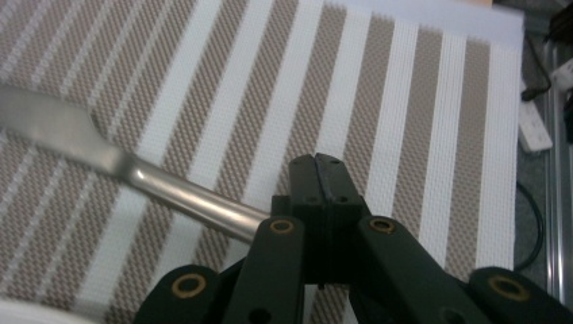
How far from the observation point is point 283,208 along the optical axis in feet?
0.27

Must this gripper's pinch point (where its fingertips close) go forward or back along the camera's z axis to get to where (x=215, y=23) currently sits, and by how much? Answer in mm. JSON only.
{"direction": "forward", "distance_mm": 19}

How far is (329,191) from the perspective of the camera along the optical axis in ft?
0.26

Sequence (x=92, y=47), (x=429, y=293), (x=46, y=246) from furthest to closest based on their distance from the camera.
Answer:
(x=92, y=47)
(x=46, y=246)
(x=429, y=293)

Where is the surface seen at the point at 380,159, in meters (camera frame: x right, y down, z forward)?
(0.038, -0.001, 0.118)

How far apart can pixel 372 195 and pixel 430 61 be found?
69mm

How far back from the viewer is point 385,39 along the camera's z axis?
13.4 cm

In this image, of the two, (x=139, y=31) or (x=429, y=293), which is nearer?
(x=429, y=293)

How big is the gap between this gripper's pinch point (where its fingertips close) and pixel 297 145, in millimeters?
15

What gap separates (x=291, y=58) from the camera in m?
0.13

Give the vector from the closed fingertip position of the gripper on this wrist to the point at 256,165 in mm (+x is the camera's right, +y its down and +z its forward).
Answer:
(-21, -5, 3)

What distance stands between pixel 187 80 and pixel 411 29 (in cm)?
10.5

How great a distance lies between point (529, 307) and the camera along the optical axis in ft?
0.17

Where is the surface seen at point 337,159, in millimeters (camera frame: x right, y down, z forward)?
(20, -1, 115)

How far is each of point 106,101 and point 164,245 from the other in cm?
6.3

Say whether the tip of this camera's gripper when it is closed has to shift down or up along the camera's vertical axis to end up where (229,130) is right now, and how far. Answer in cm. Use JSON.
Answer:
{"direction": "up", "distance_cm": 1.9}

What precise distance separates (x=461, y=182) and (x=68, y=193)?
0.499 ft

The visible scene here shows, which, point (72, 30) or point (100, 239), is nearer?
point (100, 239)

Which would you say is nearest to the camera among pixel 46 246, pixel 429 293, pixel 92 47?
pixel 429 293

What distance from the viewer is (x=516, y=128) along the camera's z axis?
12.6cm

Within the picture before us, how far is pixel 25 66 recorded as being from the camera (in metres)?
0.12

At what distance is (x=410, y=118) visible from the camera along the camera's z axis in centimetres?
12.4

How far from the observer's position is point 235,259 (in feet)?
0.35

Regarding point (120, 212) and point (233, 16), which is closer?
point (120, 212)

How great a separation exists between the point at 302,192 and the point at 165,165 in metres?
0.06

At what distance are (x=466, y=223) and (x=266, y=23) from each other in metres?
0.12

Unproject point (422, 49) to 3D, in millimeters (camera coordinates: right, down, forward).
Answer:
(62, -51, 134)
